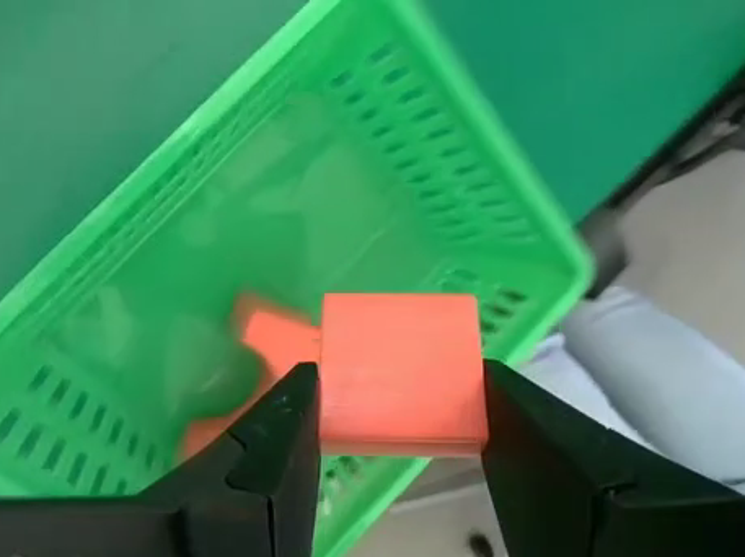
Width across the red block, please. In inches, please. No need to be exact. My estimate is 1 inch.
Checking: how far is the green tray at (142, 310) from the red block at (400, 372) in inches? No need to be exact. They're about 4 inches apart.
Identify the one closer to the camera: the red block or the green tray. the red block
